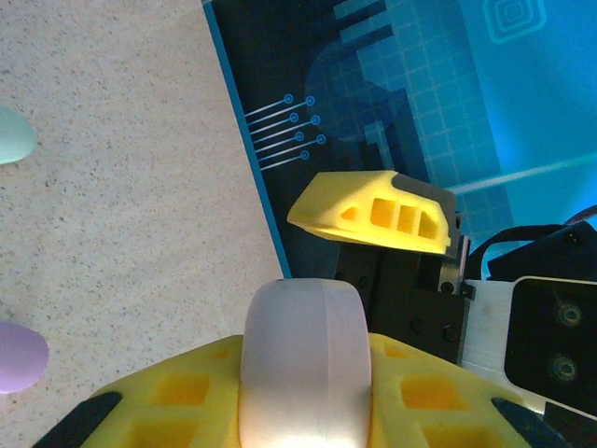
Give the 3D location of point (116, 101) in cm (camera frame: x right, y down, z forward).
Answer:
(-20.4, -13.7, 40.3)

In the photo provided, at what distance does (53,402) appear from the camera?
271mm

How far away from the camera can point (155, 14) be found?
0.508 meters

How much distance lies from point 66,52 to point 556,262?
449mm

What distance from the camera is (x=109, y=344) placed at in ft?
1.066

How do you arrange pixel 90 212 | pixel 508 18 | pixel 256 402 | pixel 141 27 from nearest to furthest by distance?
1. pixel 256 402
2. pixel 90 212
3. pixel 141 27
4. pixel 508 18

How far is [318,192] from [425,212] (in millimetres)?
43

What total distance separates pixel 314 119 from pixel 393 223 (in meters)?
0.575

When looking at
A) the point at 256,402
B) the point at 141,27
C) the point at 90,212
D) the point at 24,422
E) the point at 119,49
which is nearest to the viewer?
the point at 256,402

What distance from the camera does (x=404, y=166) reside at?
2.082ft

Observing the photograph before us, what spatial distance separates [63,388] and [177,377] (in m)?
0.280

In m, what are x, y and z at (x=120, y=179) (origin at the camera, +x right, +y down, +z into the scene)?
(-0.188, -0.046, 0.383)

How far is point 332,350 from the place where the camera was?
6.9cm

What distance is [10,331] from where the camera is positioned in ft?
0.774

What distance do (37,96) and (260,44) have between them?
0.458 meters

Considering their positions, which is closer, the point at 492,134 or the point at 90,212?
the point at 90,212

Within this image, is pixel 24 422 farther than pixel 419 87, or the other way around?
pixel 419 87

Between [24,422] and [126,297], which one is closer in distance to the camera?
[24,422]

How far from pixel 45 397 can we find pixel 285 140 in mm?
543

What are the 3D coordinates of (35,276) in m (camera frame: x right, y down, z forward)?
(-0.206, 0.042, 0.281)

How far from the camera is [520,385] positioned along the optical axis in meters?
0.135

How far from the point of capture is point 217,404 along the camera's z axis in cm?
6.2

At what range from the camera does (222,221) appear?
0.540 m
